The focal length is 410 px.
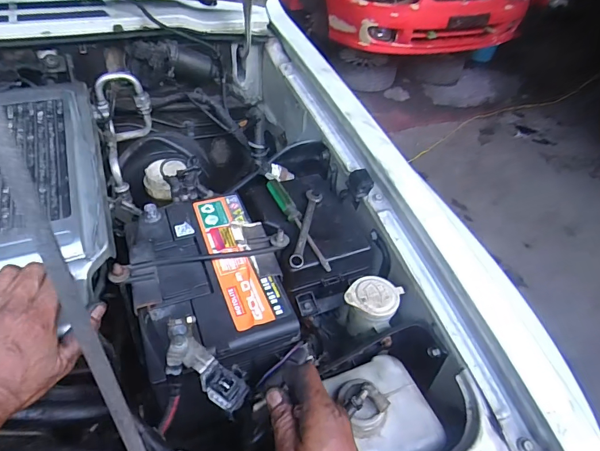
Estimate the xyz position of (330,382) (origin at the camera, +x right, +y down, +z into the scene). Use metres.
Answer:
(0.035, 0.177, 0.467)

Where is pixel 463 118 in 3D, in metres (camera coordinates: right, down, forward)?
(1.059, -0.694, 2.676)

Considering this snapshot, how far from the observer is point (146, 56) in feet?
2.379

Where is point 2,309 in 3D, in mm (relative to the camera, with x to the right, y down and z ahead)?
(-260, 74, 361)

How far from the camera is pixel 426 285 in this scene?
0.506 metres

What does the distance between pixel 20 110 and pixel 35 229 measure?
239 mm

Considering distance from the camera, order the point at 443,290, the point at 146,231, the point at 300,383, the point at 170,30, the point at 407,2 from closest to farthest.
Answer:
the point at 300,383 < the point at 443,290 < the point at 146,231 < the point at 170,30 < the point at 407,2

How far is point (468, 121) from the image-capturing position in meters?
2.631

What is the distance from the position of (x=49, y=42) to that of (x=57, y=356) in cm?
54.9

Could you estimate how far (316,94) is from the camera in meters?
0.717

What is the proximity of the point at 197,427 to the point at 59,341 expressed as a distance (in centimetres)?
24.3

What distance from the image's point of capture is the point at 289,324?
18.49 inches

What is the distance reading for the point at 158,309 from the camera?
0.469 m

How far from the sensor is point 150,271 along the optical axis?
0.506 metres

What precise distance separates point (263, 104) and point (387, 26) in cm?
190.4

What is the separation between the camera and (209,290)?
1.627ft

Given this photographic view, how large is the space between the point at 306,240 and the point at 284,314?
0.111 m

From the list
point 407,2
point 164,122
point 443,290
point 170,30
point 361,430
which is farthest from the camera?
point 407,2

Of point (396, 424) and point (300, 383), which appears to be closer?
point (300, 383)

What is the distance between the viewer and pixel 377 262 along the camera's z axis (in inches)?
22.85

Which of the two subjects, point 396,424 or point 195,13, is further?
point 195,13

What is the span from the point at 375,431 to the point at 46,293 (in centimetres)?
34.9

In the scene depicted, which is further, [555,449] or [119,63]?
[119,63]
